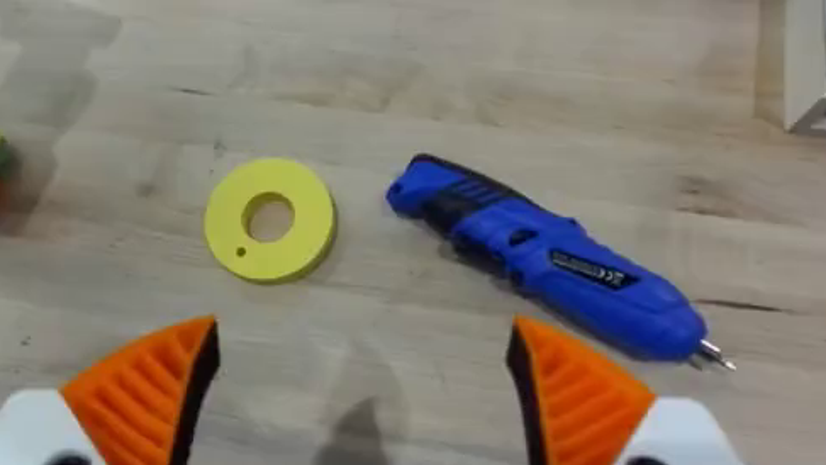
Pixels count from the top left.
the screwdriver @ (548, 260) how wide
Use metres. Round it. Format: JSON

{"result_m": 0.05}

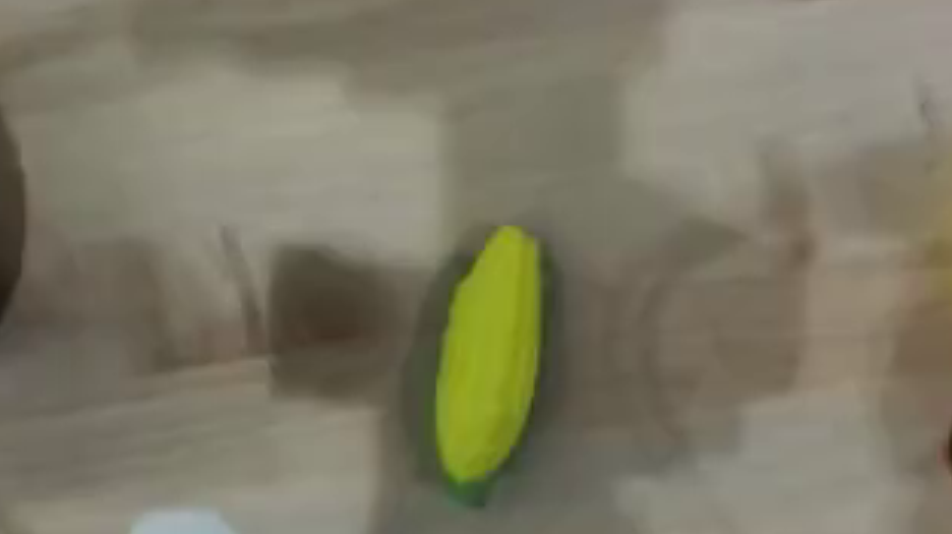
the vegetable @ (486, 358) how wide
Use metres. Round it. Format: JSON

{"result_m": 0.03}

